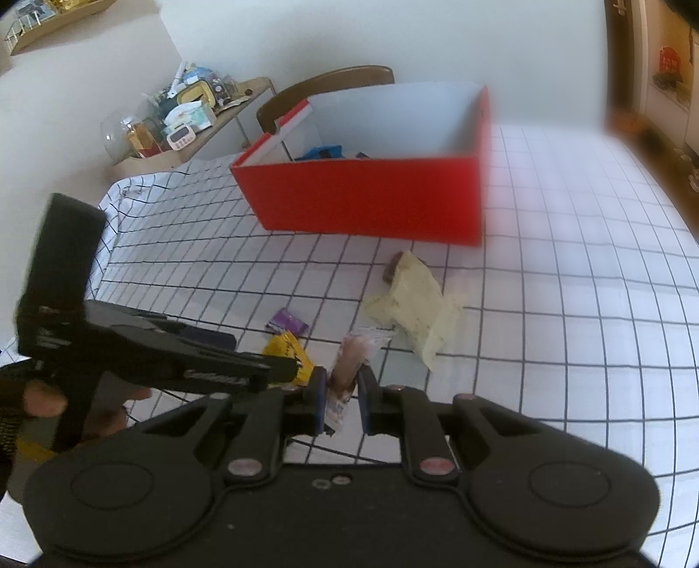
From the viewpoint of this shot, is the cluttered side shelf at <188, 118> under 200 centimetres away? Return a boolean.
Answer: true
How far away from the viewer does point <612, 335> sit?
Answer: 20.8 centimetres
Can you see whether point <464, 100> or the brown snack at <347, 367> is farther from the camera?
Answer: point <464, 100>
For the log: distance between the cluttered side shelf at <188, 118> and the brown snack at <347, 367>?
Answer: 98.5 centimetres
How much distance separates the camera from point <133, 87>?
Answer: 79.5 centimetres
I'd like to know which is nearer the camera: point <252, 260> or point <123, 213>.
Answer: point <252, 260>
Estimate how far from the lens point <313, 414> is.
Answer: 9.0 centimetres
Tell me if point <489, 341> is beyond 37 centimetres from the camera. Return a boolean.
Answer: false
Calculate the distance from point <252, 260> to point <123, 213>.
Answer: 51.4 centimetres
